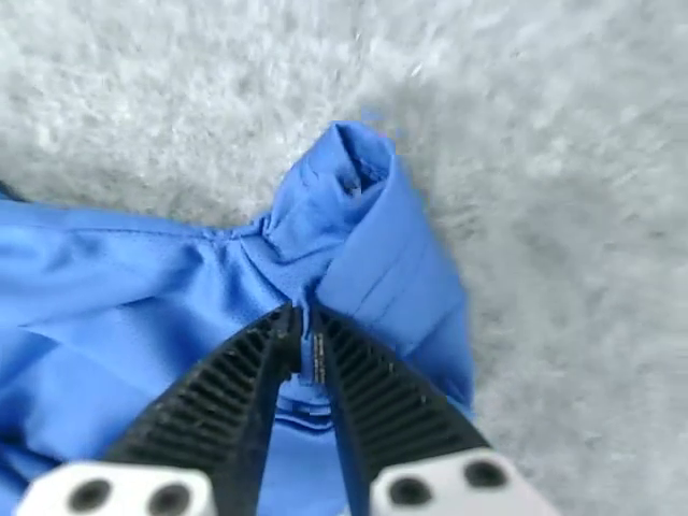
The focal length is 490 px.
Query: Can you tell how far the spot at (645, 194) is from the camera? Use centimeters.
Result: Estimated at 13.0 centimeters.
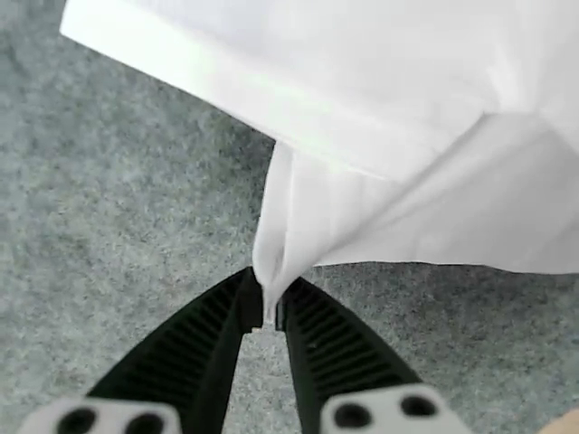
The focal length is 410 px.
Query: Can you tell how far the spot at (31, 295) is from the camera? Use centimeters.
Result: Estimated at 16.4 centimeters.
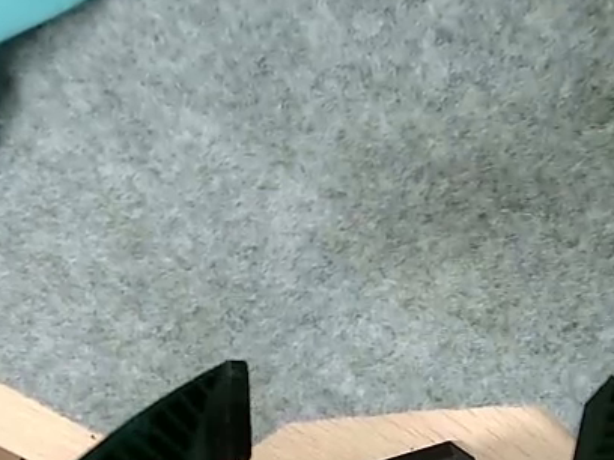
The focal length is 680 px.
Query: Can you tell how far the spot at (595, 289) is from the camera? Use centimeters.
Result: Estimated at 20.9 centimeters.
